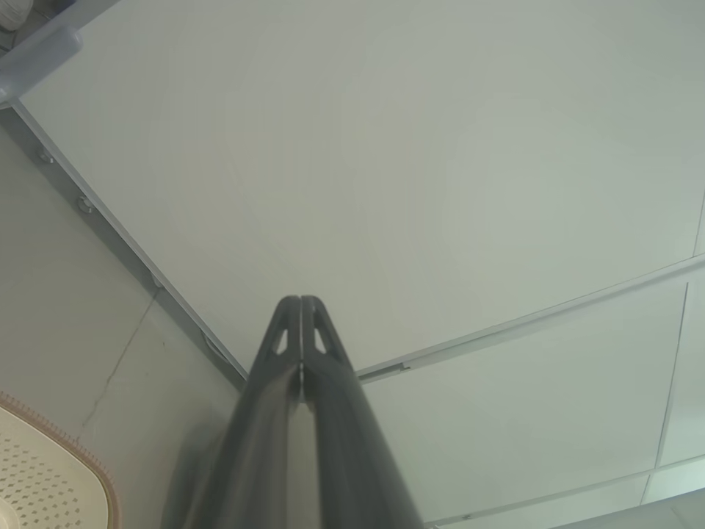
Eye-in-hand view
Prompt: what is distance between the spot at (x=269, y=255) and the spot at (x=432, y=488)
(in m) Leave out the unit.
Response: 1.252

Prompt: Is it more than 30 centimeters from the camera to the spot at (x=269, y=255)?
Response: yes

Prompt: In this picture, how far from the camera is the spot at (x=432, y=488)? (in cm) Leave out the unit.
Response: 147.4

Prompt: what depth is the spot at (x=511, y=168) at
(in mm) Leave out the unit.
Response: 688

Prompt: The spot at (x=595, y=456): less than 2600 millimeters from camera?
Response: yes

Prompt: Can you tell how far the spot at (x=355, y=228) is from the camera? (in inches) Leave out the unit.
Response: 29.1

